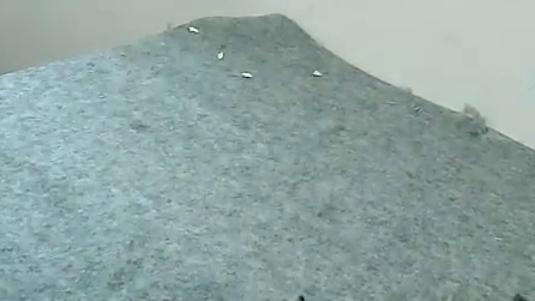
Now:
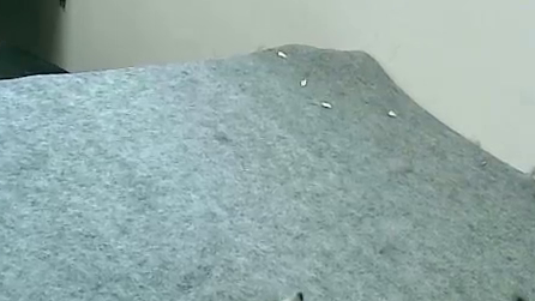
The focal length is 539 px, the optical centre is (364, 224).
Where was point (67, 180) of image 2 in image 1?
out of view
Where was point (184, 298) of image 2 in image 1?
[116, 295]
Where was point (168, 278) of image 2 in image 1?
[97, 279]
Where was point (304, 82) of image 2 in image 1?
[220, 54]
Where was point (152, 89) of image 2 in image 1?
[57, 86]
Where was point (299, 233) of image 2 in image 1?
[232, 209]
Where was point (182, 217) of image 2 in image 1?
[105, 214]
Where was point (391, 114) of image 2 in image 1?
[316, 74]
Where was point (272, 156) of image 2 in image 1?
[196, 136]
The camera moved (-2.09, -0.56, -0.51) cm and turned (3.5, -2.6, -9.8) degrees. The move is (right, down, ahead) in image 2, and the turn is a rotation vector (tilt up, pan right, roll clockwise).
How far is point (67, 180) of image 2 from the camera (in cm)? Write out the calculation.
In image 1: out of view, so can't triangulate
Estimated depth ≈ 27.7 cm
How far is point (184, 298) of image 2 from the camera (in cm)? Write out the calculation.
In image 1: (116, 295)
Lens distortion: small
Without the rotation = (116, 295) rotated by (-3.5, 2.6, 9.8) degrees = (132, 286)
Shift in x = 132 - 184 = -52 px
Pixels from centre = 132 - 364 = -232 px
Depth = (focal length × move right - pixels from centre × move ahead) / shift = (539 × (-2.09) - (-232) × (-0.51)) / (-52) = (-1126.51 - 118.32) / (-52) = -1244.83 / (-52) = 23.9 cm
